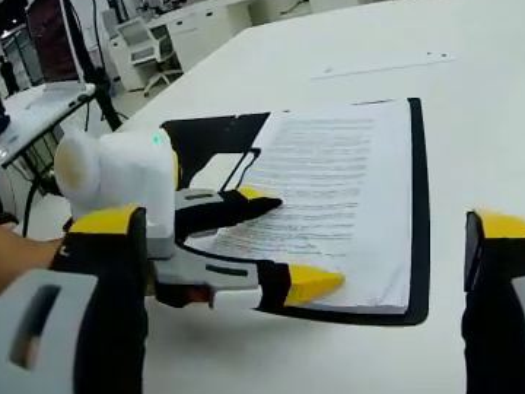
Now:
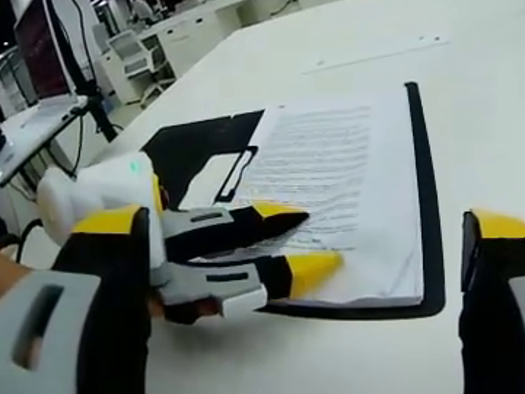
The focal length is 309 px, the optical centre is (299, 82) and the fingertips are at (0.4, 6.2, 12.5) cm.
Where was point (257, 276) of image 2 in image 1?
[256, 277]
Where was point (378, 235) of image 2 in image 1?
[371, 245]
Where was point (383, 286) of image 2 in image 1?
[373, 294]
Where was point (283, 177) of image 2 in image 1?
[283, 181]
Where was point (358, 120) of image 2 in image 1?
[360, 131]
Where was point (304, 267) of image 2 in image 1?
[300, 271]
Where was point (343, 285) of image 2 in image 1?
[336, 290]
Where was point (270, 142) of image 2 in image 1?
[273, 145]
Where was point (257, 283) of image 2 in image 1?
[255, 283]
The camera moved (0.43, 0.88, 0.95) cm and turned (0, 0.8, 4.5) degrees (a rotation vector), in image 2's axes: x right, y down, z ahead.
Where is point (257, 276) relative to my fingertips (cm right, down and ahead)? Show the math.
In image 1: (256, 277)
Lens distortion: large, but it has little effect on this depth
With the camera's turn undone = (256, 277) rotated by (0, -0.8, -4.5) degrees = (267, 280)
Shift in x = 267 - 257 = 10 px
Pixels from centre = 267 - 299 = -32 px
Depth = (focal length * move right - pixels from centre * move ahead) / shift = (309 * 0.43 - (-32) * 0.95) / 10 = (132.87 - (-30.4)) / 10 = 163.27 / 10 = 16.3 cm
Right of the camera ≈ -2.6 cm
Down from the camera ≈ 12.0 cm
Offset = (right, down, depth) - fingertips = (-2.6, 12.0, 16.3) - (0.4, 6.2, 12.5) = (-3.0, 5.8, 3.8) cm
Between the fingers? no
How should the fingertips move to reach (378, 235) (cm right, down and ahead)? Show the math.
In image 1: (371, 245)
Lens distortion: too large to triangulate
Depth by eye ≈ 21.0 cm
Right of the camera ≈ 6.1 cm
Down from the camera ≈ 11.7 cm
Offset = (right, down, depth) - fingertips = (6.1, 11.7, 21.0) - (0.4, 6.2, 12.5) = (5.7, 5.5, 8.5) cm
Between the fingers? no
